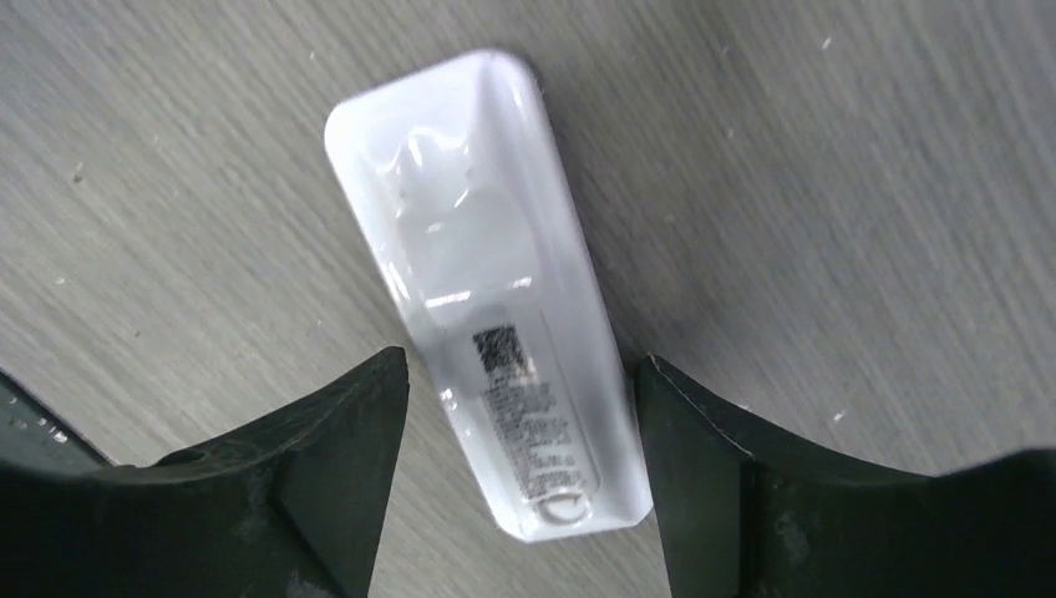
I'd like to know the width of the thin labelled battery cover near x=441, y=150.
Approx. 4.7cm
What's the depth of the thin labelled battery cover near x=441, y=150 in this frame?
Approx. 11.4cm
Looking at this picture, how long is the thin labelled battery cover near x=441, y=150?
Approx. 12.6cm
